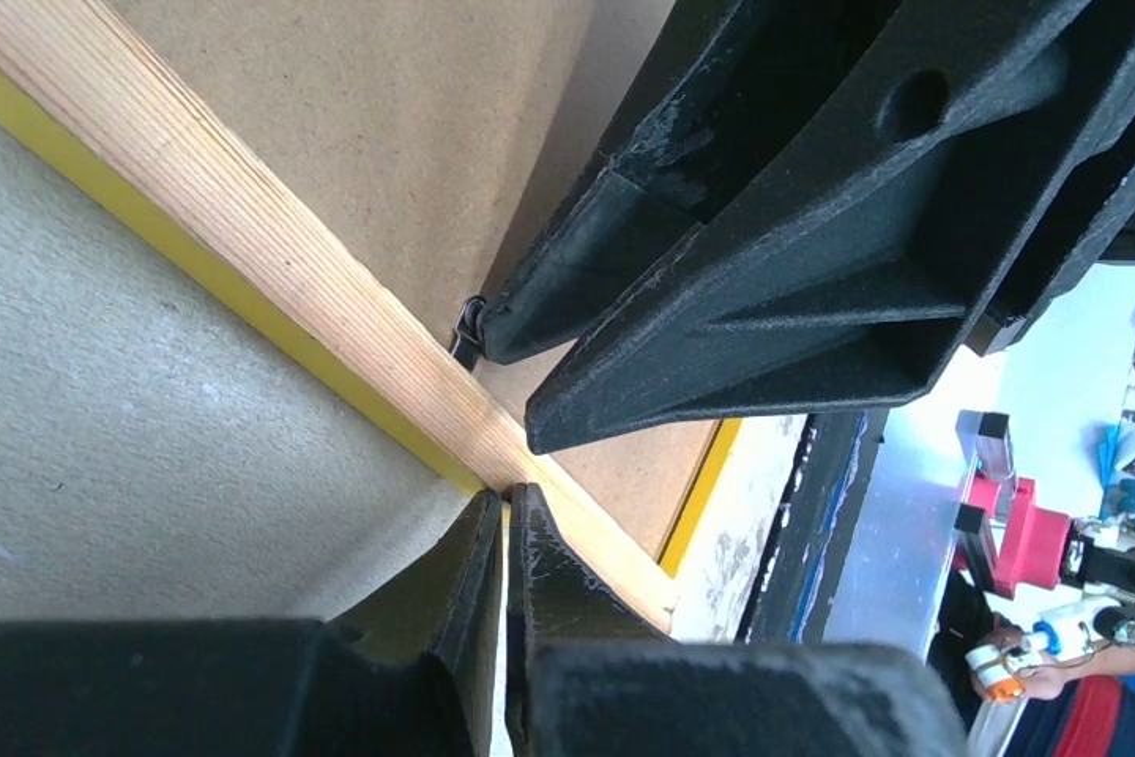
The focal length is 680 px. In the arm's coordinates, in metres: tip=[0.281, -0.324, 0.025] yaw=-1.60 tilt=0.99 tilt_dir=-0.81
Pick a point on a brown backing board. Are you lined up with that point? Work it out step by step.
Brown backing board: at (420, 111)
Spot straight below the gripper: (457, 481)
Gap right in the picture ≈ -0.011 m
Gap up in the picture ≈ 0.080 m
Picture right, in the arm's axes = (cos(yaw), sin(yaw)) = (cos(-1.60), sin(-1.60)) = (-0.029, -1.000)
Picture up, in the arm's axes = (-sin(yaw), cos(yaw)) = (1.000, -0.029)
Move = gap right × picture right + gap up × picture up = -0.011 × (-0.029, -1.000) + 0.080 × (1.000, -0.029) = (0.080, 0.009) m
Goal = tip + move = (0.281, -0.324) + (0.080, 0.009) = (0.361, -0.315) m
Length of the move = √(0.080² + 0.009²) = 0.081 m
Lined up (within 0.02 m)? 0.081 ≥ 0.02, so no
